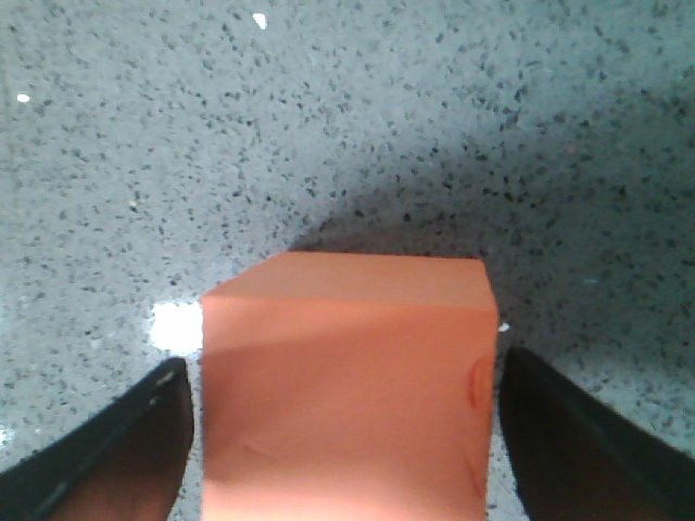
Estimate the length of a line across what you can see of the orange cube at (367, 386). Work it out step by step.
True span ≈ 6.0 cm
Endpoints: (204, 386), (491, 386)
Span in the image = 491 - 204 = 287 px
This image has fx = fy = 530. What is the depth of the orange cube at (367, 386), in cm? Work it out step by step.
Distance = focal length × true span / span in the image = 530 × 6.0 / 287 = 11.1 cm
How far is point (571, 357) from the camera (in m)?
0.16
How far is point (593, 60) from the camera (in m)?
0.15
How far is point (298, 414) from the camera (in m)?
0.11
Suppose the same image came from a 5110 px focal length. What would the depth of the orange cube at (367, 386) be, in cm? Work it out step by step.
Distance = focal length × true span / span in the image = 5110 × 6.0 / 287 = 106.8 cm
